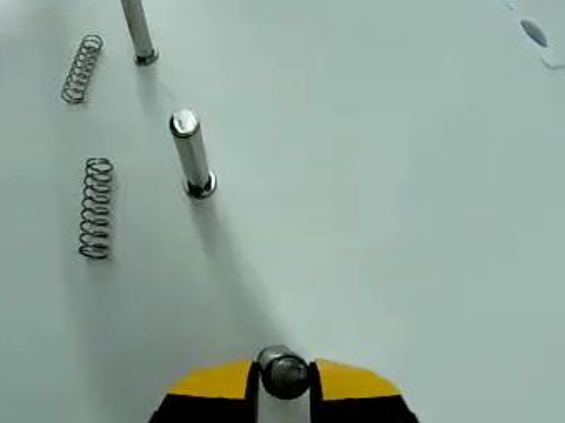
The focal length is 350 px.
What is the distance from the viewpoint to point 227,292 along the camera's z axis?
0.16m

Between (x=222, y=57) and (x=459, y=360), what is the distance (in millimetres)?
227

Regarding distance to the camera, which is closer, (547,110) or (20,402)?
(20,402)

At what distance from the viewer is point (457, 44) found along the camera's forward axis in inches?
9.49

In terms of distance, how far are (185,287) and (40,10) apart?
27.7 centimetres

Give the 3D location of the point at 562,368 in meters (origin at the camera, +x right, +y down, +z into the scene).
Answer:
(0.181, 0.106, 0.157)

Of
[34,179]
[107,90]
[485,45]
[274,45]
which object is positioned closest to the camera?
[34,179]

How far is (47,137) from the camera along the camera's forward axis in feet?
0.58

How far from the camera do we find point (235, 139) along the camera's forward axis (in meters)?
0.19

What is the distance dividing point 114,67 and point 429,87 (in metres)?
0.21

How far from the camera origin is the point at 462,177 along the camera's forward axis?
7.69 inches

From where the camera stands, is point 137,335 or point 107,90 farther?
point 107,90

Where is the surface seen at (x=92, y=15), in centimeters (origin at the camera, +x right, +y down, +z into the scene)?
(-15.1, -15.3, 21.7)

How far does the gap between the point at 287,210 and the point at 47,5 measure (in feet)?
0.92

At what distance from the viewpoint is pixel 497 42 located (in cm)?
25.3

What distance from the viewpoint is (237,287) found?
16.1 centimetres

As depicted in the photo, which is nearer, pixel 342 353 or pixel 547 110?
pixel 342 353

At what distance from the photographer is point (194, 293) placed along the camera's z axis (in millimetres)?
158

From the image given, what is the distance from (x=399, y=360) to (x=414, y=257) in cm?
5.4

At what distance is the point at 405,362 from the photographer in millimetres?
155

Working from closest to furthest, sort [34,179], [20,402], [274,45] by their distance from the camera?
1. [20,402]
2. [34,179]
3. [274,45]

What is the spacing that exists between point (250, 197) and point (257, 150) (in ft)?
0.09

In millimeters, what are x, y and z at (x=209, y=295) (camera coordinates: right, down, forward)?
(-34, 39, 159)
